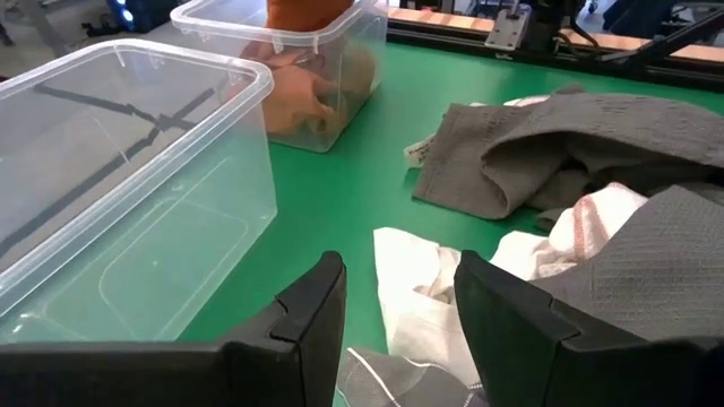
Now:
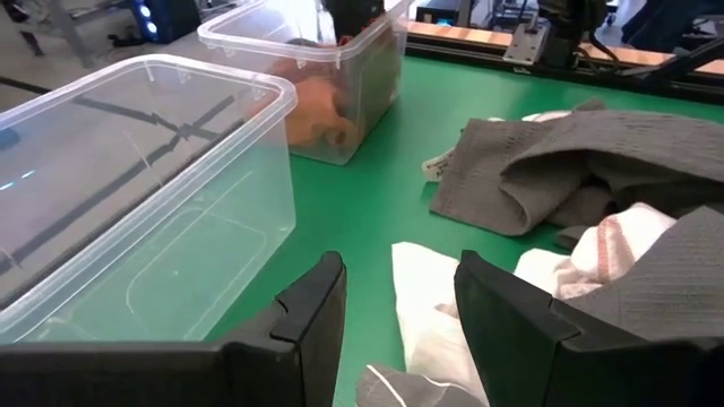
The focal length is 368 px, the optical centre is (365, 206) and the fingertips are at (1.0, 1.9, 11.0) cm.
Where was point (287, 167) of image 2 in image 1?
[266, 154]
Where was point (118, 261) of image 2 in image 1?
[88, 250]
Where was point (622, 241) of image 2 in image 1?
[597, 220]
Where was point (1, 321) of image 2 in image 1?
out of view
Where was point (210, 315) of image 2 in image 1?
[191, 306]
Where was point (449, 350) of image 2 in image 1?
[428, 331]
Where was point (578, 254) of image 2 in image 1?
[556, 235]
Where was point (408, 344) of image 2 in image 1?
[390, 327]
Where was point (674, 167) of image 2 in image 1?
[648, 147]
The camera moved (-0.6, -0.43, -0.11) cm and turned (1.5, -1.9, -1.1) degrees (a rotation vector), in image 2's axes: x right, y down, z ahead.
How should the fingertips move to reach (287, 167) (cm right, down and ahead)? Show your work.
Match in image 1: (266, 154)
Lens distortion: small
With the camera's turn undone = (266, 154) rotated by (-1.5, 1.9, 1.1) degrees = (280, 162)
Disparity in x = 280 - 287 = -7 px, too small to triangulate
Estimated depth ≈ 34.1 cm
Right of the camera = (x - centre x) · depth / focal length = (287 - 365) · 34.1 / 368 = -7.2 cm
Down from the camera = (y - centre y) · depth / focal length = (167 - 206) · 34.1 / 368 = -3.6 cm
Offset = (right, down, depth) - fingertips = (-7.2, -3.6, 34.1) - (1.0, 1.9, 11.0) = (-8.2, -5.5, 23.1) cm
Would the fingertips close on that exact spot? no
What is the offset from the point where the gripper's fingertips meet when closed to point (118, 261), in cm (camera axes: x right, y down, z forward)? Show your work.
Match in image 1: (88, 250)
Lens distortion: small
With the camera's turn undone = (88, 250) rotated by (-1.5, 1.9, 1.1) degrees = (105, 254)
Disparity in x = 105 - 118 = -13 px
Pixels from centre = 105 - 365 = -260 px
Depth = (focal length · move right - pixels from centre · move ahead) / disparity = (368 · (-0.6) - (-260) · (-0.11)) / (-13) = (-220.8 - 28.6) / (-13) = -249.4 / (-13) = 19.2 cm
Right of the camera ≈ -13.1 cm
Down from the camera ≈ 2.9 cm
Offset = (right, down, depth) - fingertips = (-13.1, 2.9, 19.2) - (1.0, 1.9, 11.0) = (-14.1, 1.0, 8.2) cm
Would the fingertips close on that exact spot? no
